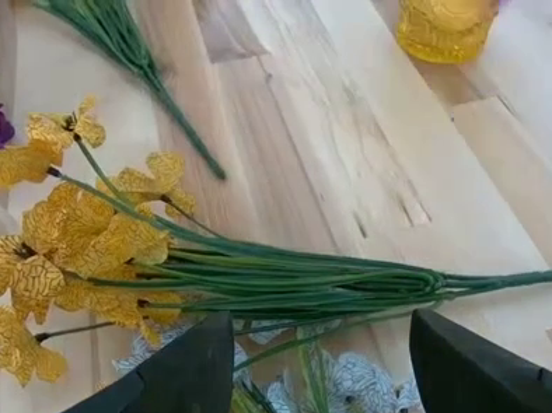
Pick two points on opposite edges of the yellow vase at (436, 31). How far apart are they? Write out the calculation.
Physical span: about 5.9 cm
Edges: (398, 31), (488, 31)
Span in pixels = 488 - 398 = 90 px
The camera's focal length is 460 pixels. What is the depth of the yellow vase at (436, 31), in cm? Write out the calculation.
Distance from the camera = focal length * physical span / span in pixels = 460 * 5.9 / 90 = 30.2 cm
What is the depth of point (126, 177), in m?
0.19
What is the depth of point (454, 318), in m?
0.21
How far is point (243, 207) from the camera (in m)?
0.25
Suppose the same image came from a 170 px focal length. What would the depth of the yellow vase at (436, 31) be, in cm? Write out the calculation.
Distance from the camera = focal length * physical span / span in pixels = 170 * 5.9 / 90 = 11.1 cm
